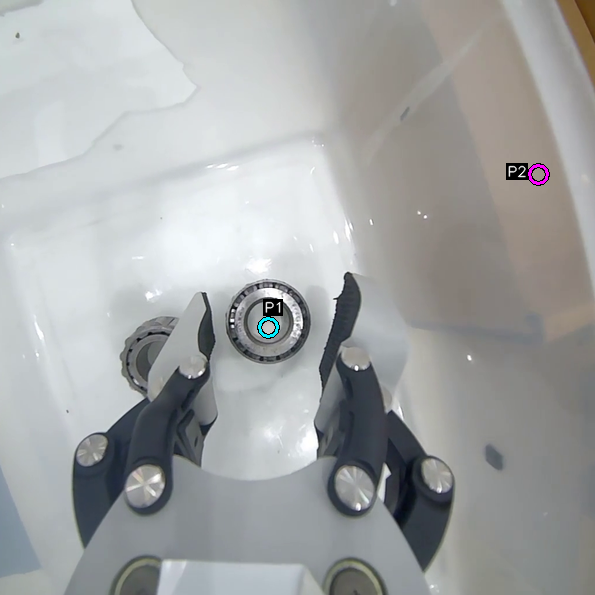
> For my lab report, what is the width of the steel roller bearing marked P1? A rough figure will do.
4 centimeters
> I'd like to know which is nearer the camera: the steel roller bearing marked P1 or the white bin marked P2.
The white bin
